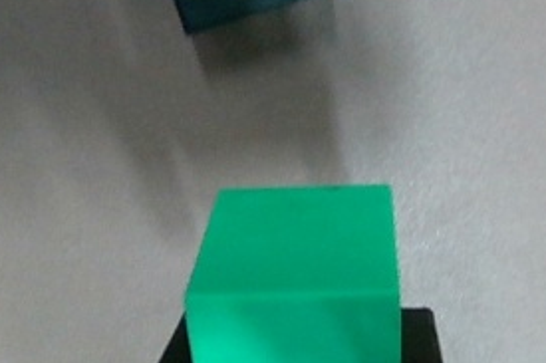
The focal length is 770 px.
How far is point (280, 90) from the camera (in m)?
0.195
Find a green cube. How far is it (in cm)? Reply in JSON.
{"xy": [294, 298], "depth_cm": 12.1}
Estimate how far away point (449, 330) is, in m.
0.215
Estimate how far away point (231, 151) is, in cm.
19.7
